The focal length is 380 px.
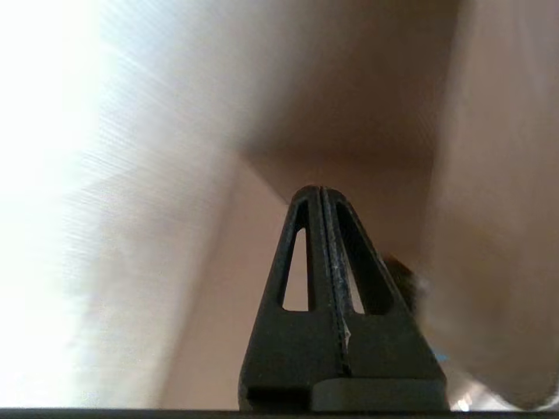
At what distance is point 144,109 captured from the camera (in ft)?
0.49

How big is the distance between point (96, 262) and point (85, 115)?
0.07m

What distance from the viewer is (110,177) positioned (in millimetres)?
156

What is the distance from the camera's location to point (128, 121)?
14.8cm

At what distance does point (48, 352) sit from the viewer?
0.628 ft

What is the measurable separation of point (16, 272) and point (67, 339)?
0.180ft

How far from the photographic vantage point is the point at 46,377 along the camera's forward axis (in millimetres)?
201

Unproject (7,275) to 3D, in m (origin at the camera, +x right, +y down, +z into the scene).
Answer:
(-0.112, 0.027, 0.156)

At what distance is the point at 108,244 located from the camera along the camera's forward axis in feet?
0.57

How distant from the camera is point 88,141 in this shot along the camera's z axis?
0.471 feet

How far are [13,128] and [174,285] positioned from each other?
0.380 feet

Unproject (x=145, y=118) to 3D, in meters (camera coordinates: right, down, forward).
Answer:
(-0.053, -0.036, 0.151)

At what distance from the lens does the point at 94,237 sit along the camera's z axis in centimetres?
16.7

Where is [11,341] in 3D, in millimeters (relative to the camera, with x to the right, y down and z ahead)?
(-124, 62, 176)

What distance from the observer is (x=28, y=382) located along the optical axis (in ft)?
0.64

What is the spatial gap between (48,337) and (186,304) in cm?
7.2
